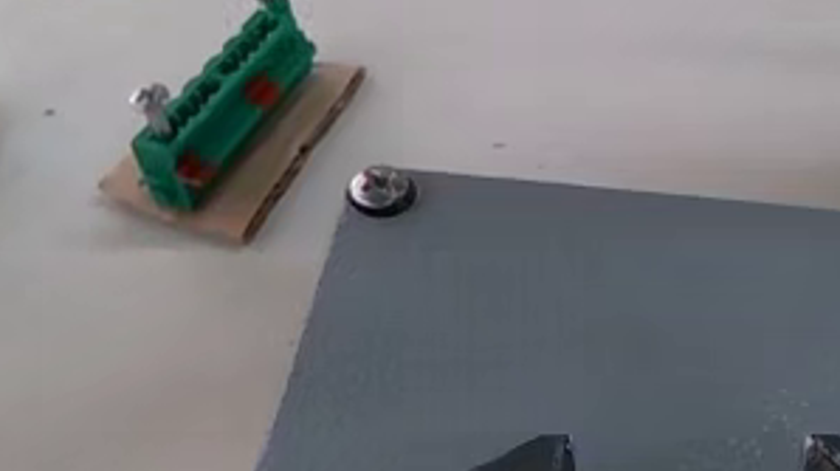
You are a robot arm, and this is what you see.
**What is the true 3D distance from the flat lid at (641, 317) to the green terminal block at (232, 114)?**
11.4 cm

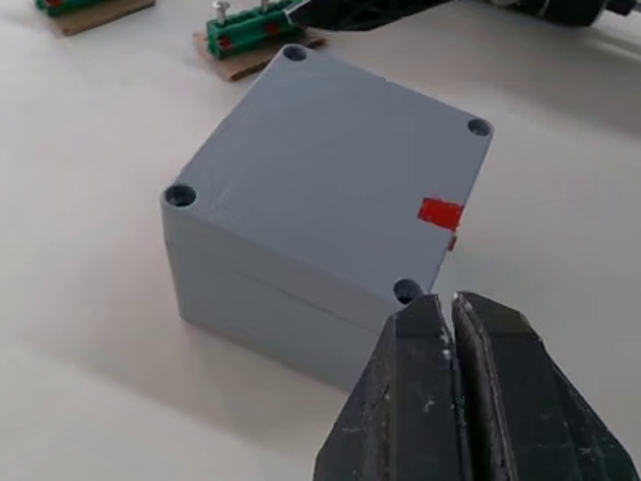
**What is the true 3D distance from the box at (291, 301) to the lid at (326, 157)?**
4.1 cm

